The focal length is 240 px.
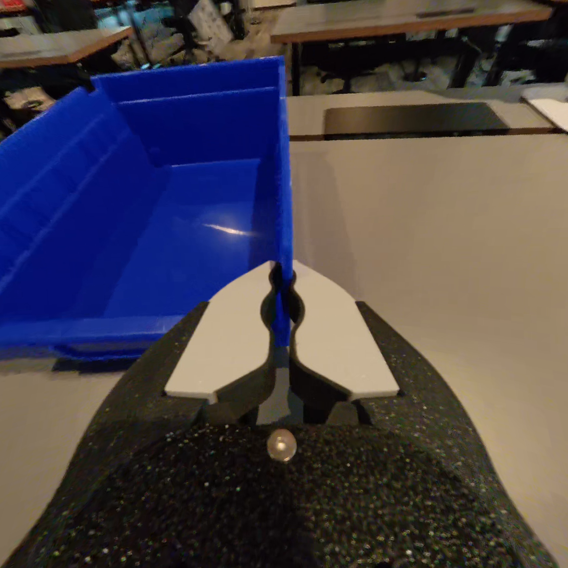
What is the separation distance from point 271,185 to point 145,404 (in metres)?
0.274

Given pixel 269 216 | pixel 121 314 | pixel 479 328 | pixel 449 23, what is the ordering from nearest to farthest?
pixel 479 328 → pixel 121 314 → pixel 269 216 → pixel 449 23

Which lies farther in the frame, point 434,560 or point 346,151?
point 346,151

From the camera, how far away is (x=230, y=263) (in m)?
0.226

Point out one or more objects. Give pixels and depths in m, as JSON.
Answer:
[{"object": "dark rectangular inset", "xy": [415, 118], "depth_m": 0.370}, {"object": "matte grey table", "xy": [430, 230], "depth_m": 0.234}, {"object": "empty blue bin", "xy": [129, 221], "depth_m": 0.271}]

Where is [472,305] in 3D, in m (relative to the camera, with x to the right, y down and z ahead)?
(0.147, 0.017, 0.186)

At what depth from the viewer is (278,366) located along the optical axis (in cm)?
17.0

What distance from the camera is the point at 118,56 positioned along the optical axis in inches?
151.56

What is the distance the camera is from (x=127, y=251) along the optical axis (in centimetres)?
24.5

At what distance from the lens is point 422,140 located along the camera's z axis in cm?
33.1

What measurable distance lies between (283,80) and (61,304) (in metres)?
0.279

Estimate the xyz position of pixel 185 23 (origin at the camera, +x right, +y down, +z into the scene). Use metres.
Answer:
(-1.275, -3.380, 3.088)

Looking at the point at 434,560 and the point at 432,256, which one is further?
the point at 432,256

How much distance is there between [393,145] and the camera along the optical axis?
1.079 feet

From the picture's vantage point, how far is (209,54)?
12.115ft

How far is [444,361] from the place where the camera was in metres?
0.164

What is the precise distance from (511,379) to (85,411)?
0.285 metres

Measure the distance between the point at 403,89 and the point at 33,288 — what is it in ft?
10.879
